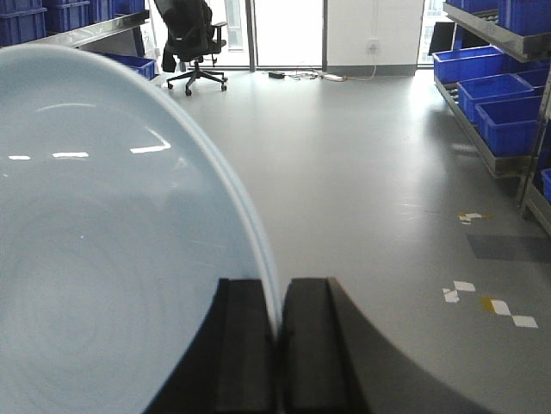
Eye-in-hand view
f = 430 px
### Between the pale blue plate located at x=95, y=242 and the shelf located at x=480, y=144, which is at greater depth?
the shelf

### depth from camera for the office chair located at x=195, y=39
3.98 metres

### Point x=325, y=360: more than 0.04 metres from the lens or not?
yes

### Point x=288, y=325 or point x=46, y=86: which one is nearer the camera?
point x=288, y=325

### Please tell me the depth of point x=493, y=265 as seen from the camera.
1.66 metres

